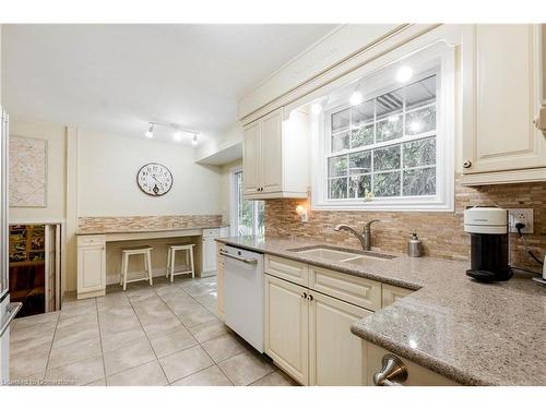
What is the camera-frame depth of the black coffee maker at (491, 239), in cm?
106.7
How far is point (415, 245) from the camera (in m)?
1.602
